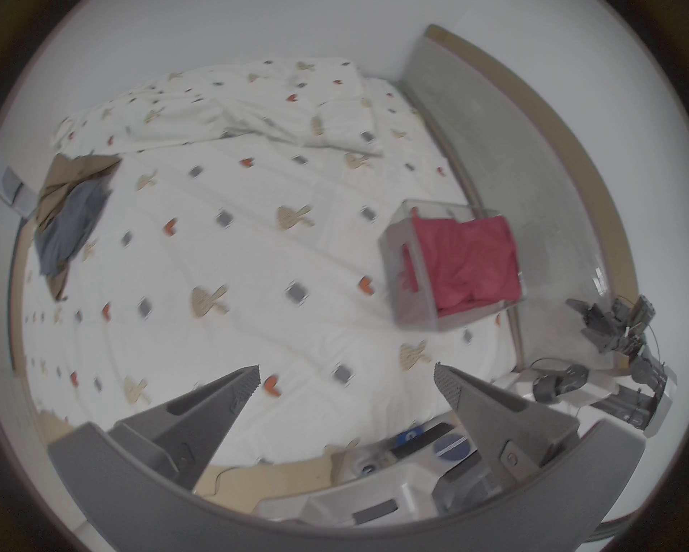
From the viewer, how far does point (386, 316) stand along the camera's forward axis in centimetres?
39.5

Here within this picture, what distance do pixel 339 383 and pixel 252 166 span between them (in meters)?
0.548

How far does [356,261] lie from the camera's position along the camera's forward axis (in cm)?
41.1

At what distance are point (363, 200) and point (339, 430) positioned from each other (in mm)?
531

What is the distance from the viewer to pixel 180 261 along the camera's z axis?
319mm

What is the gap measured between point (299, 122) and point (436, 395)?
77.9 cm

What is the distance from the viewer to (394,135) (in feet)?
1.872

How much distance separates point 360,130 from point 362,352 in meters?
0.578

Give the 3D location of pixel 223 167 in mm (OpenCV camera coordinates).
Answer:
(-311, -281, 390)

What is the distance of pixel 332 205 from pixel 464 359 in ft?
1.704

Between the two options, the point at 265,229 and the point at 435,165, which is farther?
the point at 435,165

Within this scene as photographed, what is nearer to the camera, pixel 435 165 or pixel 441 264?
pixel 441 264

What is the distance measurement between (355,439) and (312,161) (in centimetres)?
67.4

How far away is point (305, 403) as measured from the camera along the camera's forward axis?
0.314 meters

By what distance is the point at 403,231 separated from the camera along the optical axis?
0.318 metres

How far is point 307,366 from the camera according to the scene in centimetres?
33.5

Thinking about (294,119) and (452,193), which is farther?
(452,193)

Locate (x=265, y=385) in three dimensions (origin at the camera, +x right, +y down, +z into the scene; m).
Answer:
(-0.149, 0.207, 0.307)

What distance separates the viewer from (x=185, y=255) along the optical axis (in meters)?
0.324

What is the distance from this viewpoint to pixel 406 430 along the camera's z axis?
1.120 feet

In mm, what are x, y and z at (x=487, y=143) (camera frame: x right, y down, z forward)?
(473, -439, 443)
